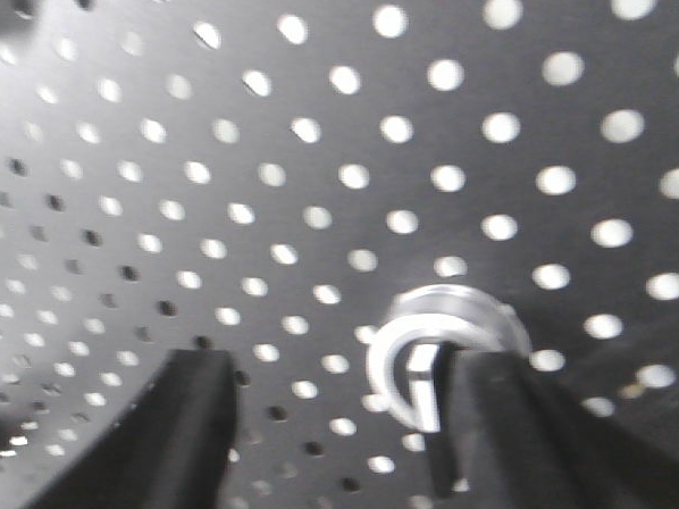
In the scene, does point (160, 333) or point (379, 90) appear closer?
point (379, 90)

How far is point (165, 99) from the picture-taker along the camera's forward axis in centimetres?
15.9

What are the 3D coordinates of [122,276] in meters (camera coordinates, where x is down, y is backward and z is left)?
(0.007, -0.191, 0.073)

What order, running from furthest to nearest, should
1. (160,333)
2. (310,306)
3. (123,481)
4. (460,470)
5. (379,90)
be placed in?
(160,333), (310,306), (379,90), (460,470), (123,481)

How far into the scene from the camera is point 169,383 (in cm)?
9.8

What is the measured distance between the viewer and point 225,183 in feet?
0.54

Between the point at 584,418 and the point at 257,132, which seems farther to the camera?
the point at 257,132

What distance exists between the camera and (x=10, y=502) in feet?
0.89

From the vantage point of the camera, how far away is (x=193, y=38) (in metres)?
0.15

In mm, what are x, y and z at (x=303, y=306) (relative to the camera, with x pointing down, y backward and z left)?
(16, -171, 11)

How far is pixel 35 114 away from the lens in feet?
0.57

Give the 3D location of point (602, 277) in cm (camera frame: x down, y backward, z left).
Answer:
(0.6, -13.9, -6.5)

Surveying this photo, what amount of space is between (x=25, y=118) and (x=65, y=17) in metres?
0.04

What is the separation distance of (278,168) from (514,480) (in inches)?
4.09

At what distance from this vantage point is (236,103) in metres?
0.15

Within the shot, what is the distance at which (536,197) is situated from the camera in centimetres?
13.6

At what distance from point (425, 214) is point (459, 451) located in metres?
0.06

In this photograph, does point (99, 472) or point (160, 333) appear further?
point (160, 333)

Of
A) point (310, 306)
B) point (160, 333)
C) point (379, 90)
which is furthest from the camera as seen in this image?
point (160, 333)

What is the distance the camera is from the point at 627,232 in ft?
0.43

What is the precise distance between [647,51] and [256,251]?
0.365 ft

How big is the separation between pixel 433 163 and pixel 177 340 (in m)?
0.11

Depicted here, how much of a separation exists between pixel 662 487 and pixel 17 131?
0.629 ft
